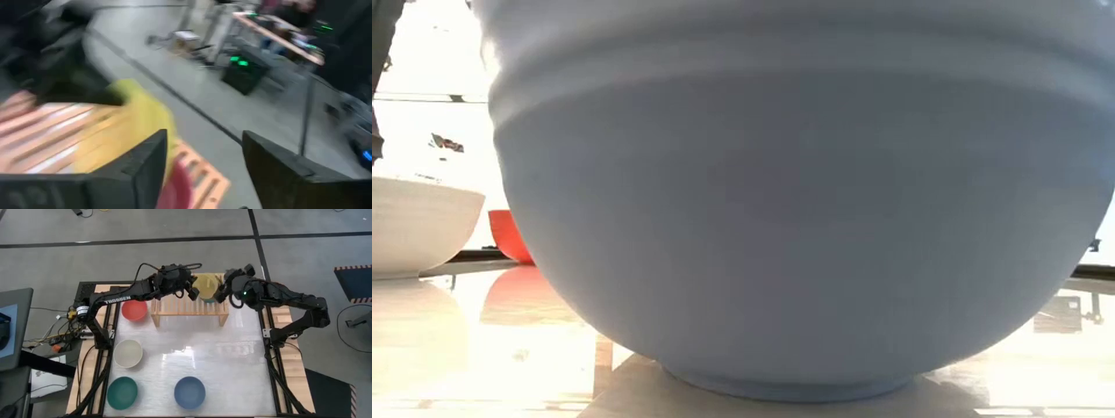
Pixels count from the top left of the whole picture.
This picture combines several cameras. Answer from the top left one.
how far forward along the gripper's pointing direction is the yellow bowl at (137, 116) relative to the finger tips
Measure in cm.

8.0 centimetres.

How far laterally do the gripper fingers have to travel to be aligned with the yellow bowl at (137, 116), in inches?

Left by 2.5 inches.

